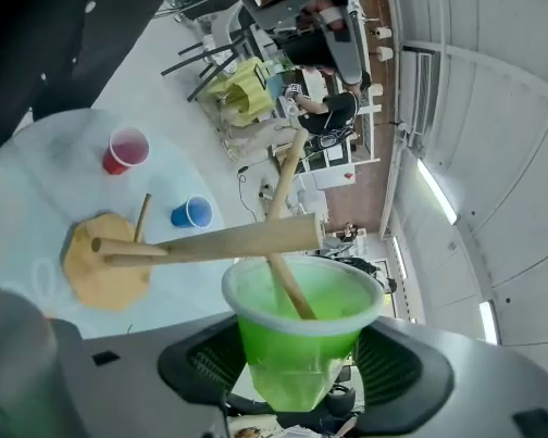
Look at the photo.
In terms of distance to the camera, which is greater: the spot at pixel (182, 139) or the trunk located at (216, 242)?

The spot at pixel (182, 139) is the farther one.

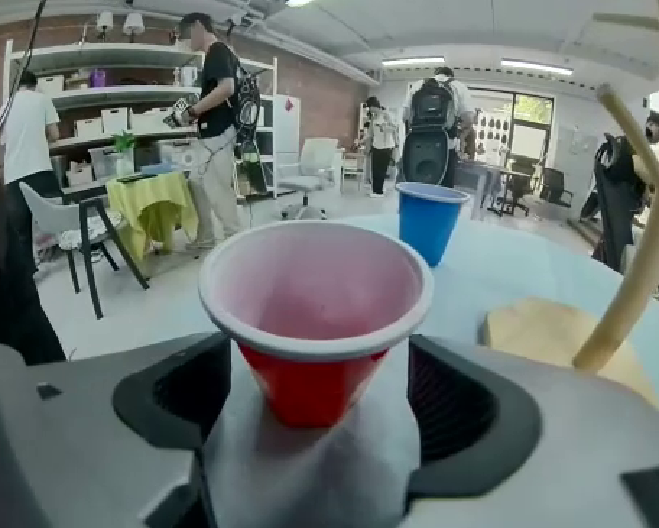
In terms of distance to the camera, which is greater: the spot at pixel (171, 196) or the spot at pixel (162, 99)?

The spot at pixel (162, 99) is the farther one.

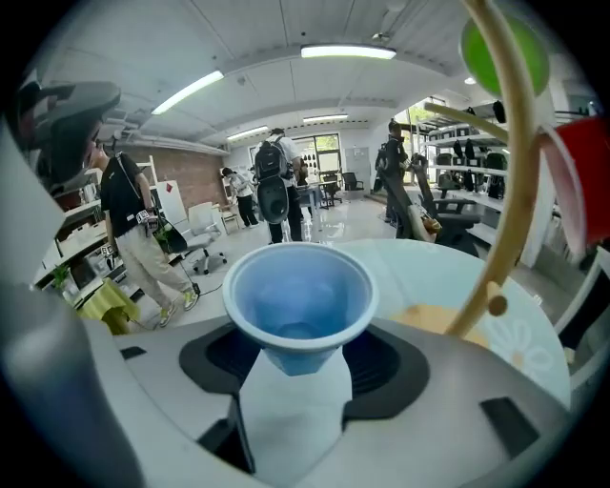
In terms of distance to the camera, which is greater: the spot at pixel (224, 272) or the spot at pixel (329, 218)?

The spot at pixel (329, 218) is the farther one.

